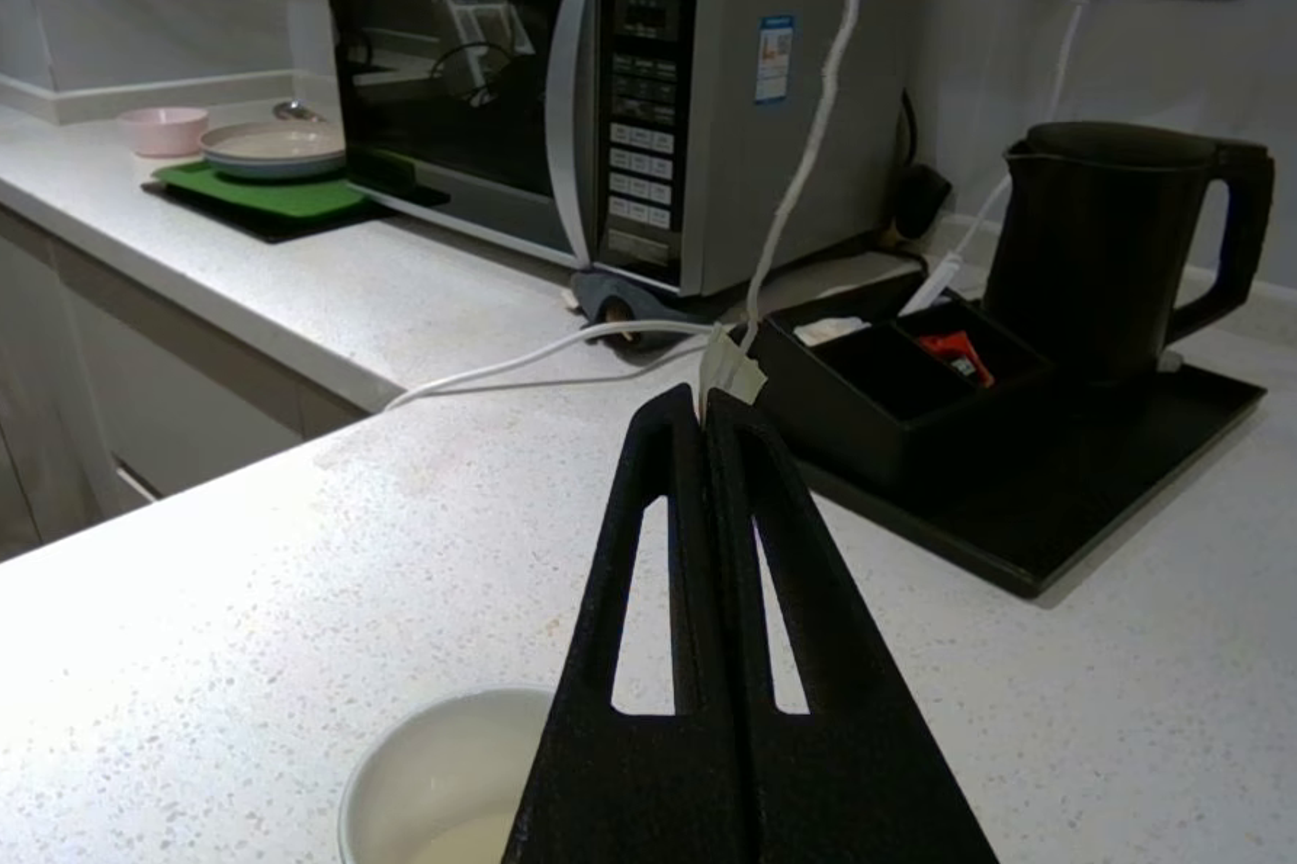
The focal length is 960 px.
- the kettle span across: 16.5 cm
- which nearer the black tray or the cup: the cup
